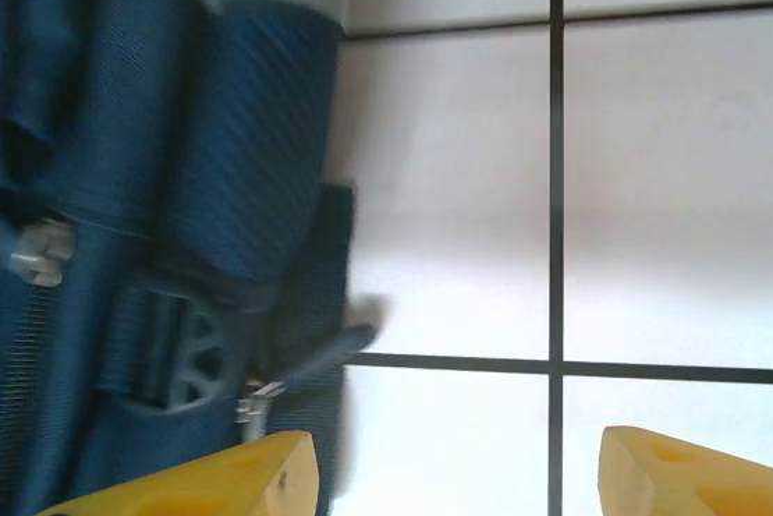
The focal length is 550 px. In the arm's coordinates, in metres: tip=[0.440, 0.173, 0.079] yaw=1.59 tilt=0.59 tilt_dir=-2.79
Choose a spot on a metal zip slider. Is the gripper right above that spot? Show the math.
Metal zip slider: at (45, 246)
Where the gripper would land: (505, 393)
Offset right in the picture: about -0.099 m
Offset up in the picture: about 0.040 m
Picture right, in the arm's axes = (cos(yaw), sin(yaw)) = (cos(1.59), sin(1.59)) = (-0.019, 1.000)
Picture up, in the arm's axes = (-sin(yaw), cos(yaw)) = (-1.000, -0.019)
Move = offset right * picture right + offset up * picture up = -0.099 * (-0.019, 1.000) + 0.040 * (-1.000, -0.019) = (-0.038, -0.100) m
Target = tip + move = (0.440, 0.173) + (-0.038, -0.100) = (0.402, 0.073) m
Length of the move = sqrt((-0.038)^2 + (-0.100)^2) = 0.107 m
Lined up (within 0.02 m)? 0.107 >= 0.02, so no
